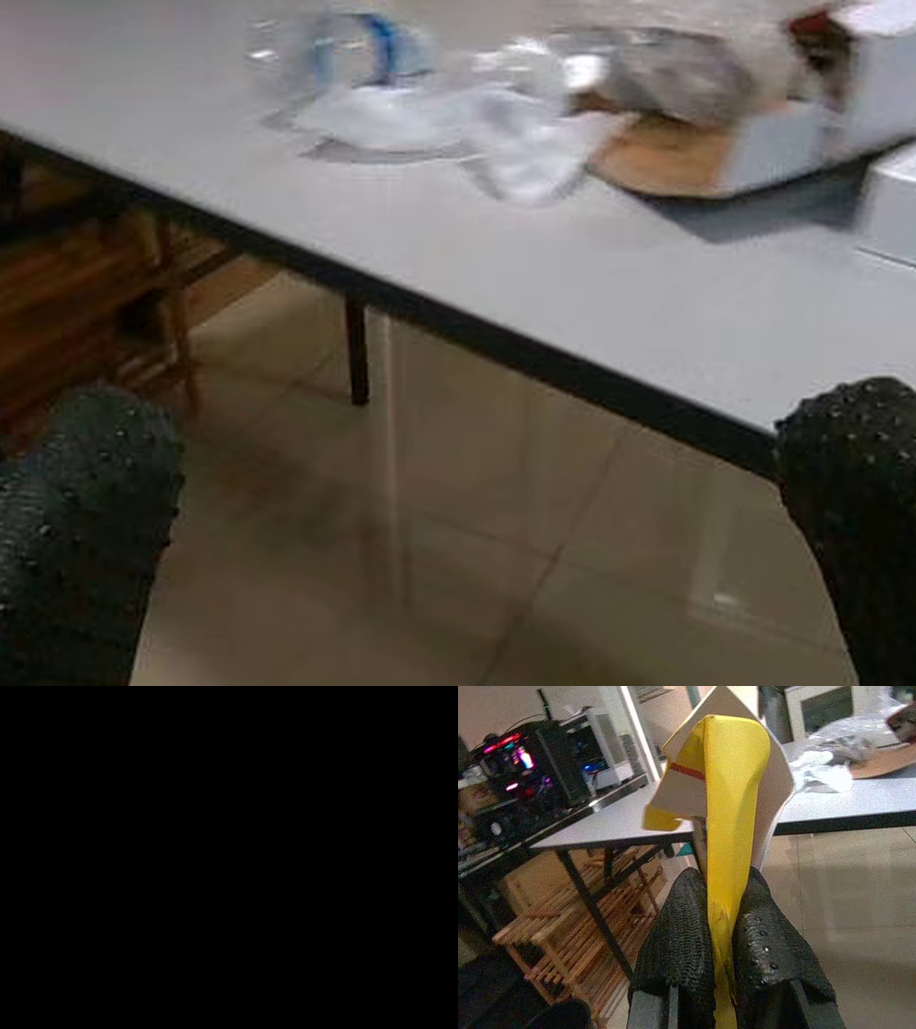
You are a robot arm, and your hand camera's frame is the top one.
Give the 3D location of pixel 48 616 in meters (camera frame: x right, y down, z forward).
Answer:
(-0.030, 0.020, 0.066)

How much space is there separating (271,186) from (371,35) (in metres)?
0.133

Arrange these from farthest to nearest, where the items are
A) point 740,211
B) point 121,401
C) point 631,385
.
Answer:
point 740,211
point 631,385
point 121,401

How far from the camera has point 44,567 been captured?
6.6 centimetres

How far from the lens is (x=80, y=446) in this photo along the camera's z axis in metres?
0.076

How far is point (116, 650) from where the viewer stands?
0.081 metres

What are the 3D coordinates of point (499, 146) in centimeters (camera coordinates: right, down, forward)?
(1.9, -9.3, 43.0)

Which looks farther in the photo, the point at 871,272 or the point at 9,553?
the point at 871,272

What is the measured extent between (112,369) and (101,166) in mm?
970

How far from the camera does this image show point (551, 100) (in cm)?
45.0

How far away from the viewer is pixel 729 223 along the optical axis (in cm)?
37.9

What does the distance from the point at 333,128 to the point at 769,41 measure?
0.214m

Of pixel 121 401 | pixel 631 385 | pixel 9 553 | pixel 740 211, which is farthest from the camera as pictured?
pixel 740 211

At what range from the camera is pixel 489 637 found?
3.301ft

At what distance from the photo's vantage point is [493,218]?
392mm

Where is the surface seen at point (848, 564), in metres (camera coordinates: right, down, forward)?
(0.037, 0.021, 0.088)

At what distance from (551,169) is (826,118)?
4.59 inches

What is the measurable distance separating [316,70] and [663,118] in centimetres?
18.8

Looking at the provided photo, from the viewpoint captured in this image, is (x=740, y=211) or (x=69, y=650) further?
(x=740, y=211)

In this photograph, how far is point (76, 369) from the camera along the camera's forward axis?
1.310 metres

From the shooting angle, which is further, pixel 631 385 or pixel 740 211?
pixel 740 211

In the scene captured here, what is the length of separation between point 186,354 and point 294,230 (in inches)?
39.85

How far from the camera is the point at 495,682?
95.4 centimetres
